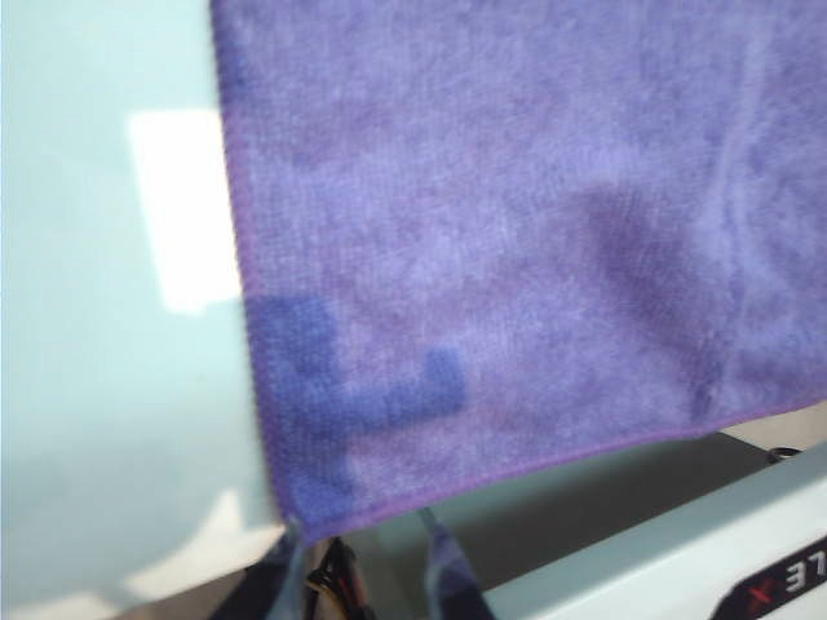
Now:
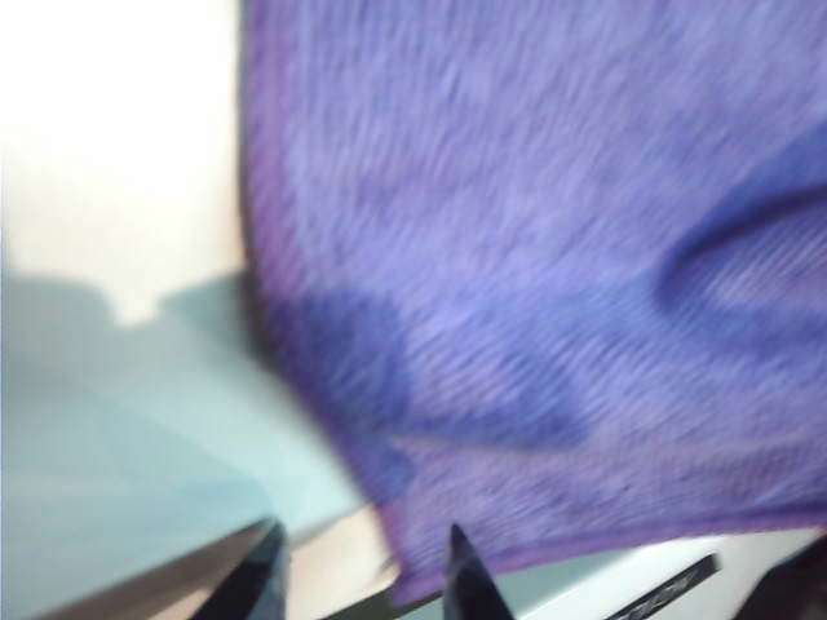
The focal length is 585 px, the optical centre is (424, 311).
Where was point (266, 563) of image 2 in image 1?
on the gripper
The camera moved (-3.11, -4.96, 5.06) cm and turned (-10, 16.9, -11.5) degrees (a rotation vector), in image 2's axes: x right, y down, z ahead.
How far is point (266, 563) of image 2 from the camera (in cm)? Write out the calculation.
Match in image 1: it moves with the camera, so can't triangulate
Depth by eye ≈ 8.4 cm
